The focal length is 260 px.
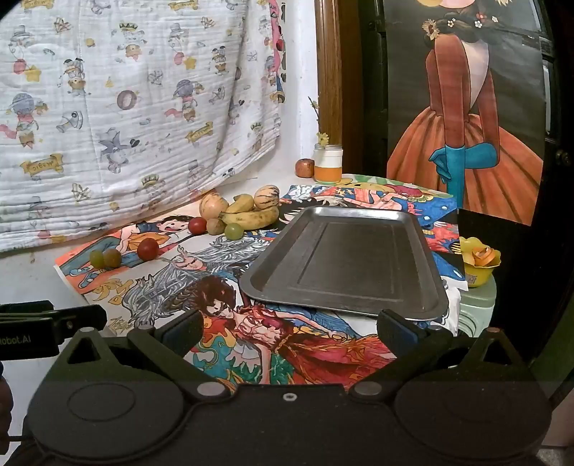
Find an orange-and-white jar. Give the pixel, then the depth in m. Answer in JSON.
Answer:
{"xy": [328, 165], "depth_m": 0.702}

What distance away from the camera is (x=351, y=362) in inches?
7.11

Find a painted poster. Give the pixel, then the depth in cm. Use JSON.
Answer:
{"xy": [463, 125], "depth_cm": 69.1}

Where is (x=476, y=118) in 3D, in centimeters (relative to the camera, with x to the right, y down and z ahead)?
(62.0, -42.5, 65.2)

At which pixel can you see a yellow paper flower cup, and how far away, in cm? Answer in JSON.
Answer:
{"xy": [479, 264], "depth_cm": 63.2}

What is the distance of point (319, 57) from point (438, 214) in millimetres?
603

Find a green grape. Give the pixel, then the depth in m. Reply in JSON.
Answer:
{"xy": [96, 257], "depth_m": 0.301}

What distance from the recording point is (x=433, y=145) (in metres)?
0.78

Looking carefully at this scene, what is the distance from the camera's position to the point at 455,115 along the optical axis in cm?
69.4

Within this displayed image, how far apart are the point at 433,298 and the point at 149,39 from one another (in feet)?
1.84

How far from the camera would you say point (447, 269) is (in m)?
0.29

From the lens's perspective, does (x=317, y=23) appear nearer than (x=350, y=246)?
No

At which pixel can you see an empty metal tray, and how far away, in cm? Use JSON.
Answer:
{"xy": [344, 258], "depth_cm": 33.2}

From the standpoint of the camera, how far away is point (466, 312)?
0.65 meters

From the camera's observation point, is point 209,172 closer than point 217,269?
No

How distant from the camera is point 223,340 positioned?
203 mm

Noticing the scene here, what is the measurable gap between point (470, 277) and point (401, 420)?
30.37 inches

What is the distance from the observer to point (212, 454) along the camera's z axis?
0.04m

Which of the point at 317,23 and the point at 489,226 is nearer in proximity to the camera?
the point at 317,23

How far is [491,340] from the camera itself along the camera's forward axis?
0.203 ft

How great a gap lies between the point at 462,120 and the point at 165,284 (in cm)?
94.6

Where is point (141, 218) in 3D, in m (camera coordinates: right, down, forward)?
(-0.267, -0.052, 0.430)

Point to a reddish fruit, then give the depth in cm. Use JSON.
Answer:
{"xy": [304, 167], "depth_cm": 77.1}
